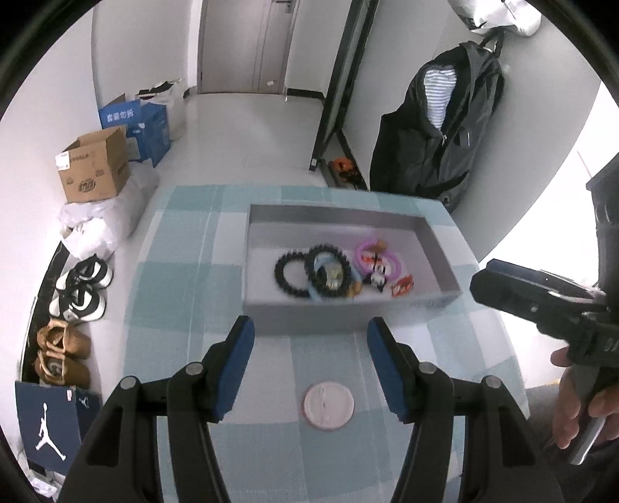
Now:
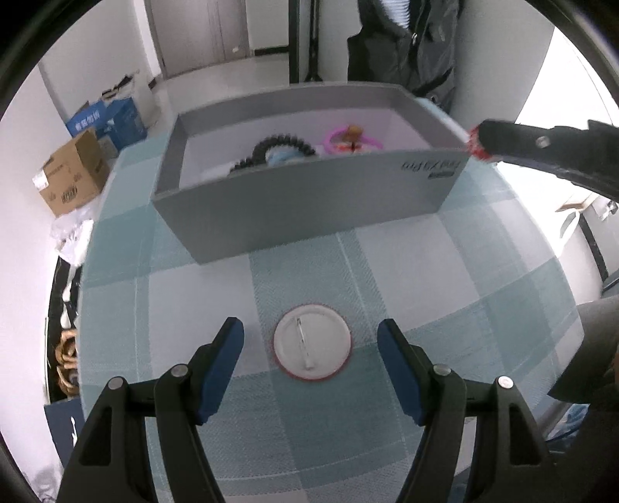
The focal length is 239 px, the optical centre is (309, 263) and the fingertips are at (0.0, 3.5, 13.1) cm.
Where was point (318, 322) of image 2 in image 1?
[334, 393]
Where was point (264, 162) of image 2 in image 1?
[312, 267]
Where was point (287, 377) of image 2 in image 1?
[309, 426]
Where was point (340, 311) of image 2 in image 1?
[350, 388]
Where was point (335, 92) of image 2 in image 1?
[375, 215]
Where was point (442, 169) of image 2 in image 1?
[442, 301]
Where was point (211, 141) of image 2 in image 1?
[268, 229]
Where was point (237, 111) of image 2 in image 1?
[295, 211]
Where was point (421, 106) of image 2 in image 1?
[437, 240]
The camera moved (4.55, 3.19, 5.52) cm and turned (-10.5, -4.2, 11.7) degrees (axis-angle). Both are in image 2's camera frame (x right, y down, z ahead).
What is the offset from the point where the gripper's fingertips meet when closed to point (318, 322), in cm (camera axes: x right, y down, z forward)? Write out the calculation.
Same point in image 1: (334, 393)
Lens distortion: too large to triangulate
Depth by eye ≈ 12.4 cm
Right of the camera = (x - centre x) * depth / focal length = (318 - 309) * 12.4 / 239 = 0.5 cm
Down from the camera = (y - centre y) * depth / focal length = (322 - 263) * 12.4 / 239 = 3.1 cm
Offset = (right, down, depth) - fingertips = (0.5, 3.1, 12.4) - (0.0, 3.5, 13.1) = (0.5, -0.4, -0.7) cm
If I closed now, would that point be between the fingertips? yes
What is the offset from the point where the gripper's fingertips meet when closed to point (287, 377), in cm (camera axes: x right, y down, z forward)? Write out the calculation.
Same point in image 1: (309, 426)
Lens distortion: too large to triangulate
Depth by eye ≈ 11.3 cm
Right of the camera ≈ -1.1 cm
Down from the camera ≈ 5.8 cm
Offset = (right, down, depth) - fingertips = (-1.1, 5.8, 11.3) - (0.0, 3.5, 13.1) = (-1.1, 2.3, -1.8) cm
If I closed now, would that point be between the fingertips? no
